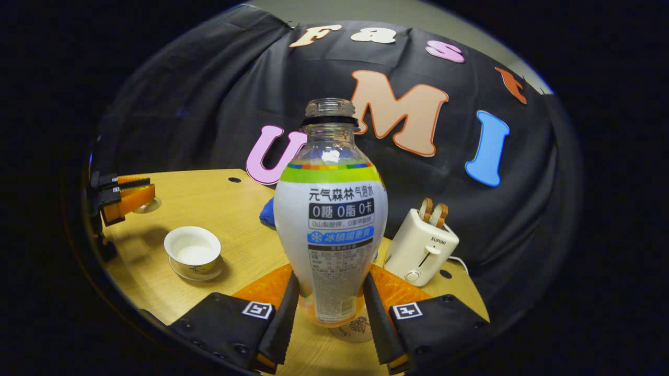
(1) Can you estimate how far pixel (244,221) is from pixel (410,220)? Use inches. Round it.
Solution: 17 in.
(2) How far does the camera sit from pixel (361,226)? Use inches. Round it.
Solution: 3 in.
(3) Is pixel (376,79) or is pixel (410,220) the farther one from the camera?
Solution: Pixel (376,79).
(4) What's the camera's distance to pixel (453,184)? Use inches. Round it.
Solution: 19 in.
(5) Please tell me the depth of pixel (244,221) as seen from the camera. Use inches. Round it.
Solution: 16 in.
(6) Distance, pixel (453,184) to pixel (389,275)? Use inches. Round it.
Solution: 21 in.
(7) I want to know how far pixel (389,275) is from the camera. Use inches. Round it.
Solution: 4 in.
